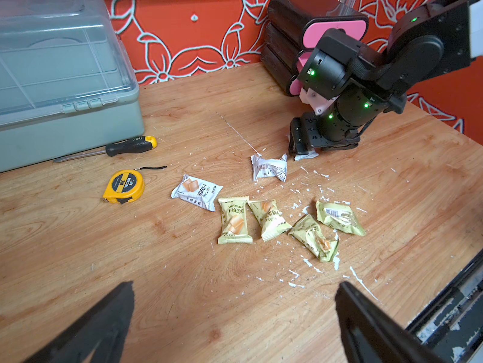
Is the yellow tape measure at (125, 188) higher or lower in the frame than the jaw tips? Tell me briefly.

In the frame, the yellow tape measure at (125, 188) appears higher than the jaw tips.

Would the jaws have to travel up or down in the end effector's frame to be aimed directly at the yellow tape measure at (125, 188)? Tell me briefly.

Move the gripper down.

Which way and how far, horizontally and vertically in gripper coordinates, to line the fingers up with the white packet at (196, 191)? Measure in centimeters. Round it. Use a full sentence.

Move the gripper 6 cm to the left and 10 cm down.

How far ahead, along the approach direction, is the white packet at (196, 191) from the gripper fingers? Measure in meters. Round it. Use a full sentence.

The axial distance from the jaws to the white packet at (196, 191) is 0.25 m.

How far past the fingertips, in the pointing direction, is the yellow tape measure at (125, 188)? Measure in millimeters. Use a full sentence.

Counting only the direction the gripper points, the yellow tape measure at (125, 188) is ahead of the jaw tips by 245 mm.

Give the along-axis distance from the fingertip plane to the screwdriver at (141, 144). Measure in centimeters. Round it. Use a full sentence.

Along where the gripper points, the separation between its tips and the screwdriver at (141, 144) is 34 cm.

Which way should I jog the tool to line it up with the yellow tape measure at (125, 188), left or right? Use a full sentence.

In this image, the yellow tape measure at (125, 188) sits on the gripper's left.

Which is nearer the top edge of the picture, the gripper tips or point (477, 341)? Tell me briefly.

The gripper tips are nearer the top of the picture than point (477, 341).

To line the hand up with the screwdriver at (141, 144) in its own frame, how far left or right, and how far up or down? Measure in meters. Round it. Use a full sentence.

Move the gripper 0.18 m to the left and 0.05 m down.

